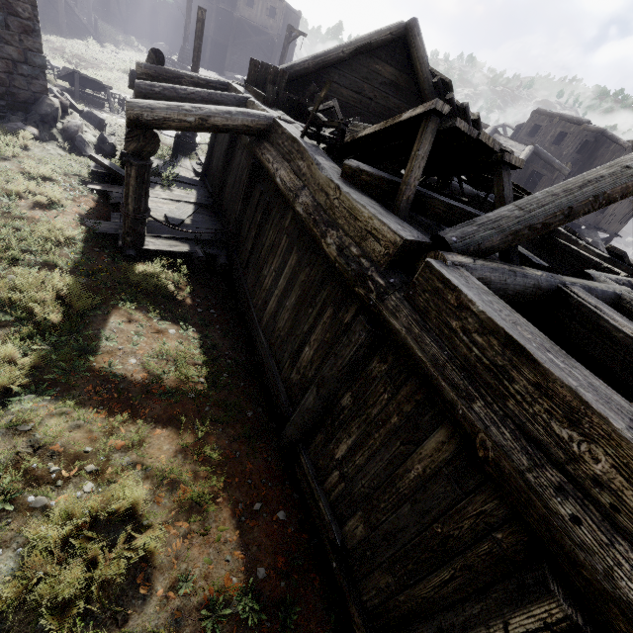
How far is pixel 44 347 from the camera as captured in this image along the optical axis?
4.23m

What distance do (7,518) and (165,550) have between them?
1.41 metres

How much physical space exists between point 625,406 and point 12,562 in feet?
15.4

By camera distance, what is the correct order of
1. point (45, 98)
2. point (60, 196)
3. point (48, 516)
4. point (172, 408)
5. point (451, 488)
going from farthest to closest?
point (45, 98) > point (60, 196) > point (172, 408) > point (48, 516) > point (451, 488)

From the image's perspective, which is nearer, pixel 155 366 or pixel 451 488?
pixel 451 488

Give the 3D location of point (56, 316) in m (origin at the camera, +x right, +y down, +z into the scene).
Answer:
(-3.68, -0.01, 4.49)

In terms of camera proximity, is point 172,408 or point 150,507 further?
point 172,408

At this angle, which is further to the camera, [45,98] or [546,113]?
[546,113]

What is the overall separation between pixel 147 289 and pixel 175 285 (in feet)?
2.14

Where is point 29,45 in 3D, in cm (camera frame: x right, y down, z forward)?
(-777, -732, 856)

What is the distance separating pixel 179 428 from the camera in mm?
4176

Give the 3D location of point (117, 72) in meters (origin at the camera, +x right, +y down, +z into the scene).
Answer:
(-12.58, -15.39, 19.98)

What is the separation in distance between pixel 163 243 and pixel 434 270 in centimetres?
635

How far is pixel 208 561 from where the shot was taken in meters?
3.20

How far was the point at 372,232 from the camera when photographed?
3396 millimetres

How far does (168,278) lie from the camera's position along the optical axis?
6.54 meters

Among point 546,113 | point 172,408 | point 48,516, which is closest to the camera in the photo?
point 48,516

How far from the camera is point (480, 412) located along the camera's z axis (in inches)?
86.5

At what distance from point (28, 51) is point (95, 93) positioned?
864 centimetres

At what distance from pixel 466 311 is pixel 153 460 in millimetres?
3759

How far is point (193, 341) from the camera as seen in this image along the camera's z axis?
550 centimetres

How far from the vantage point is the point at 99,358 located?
14.8ft

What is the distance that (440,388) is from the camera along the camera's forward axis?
2.46 m
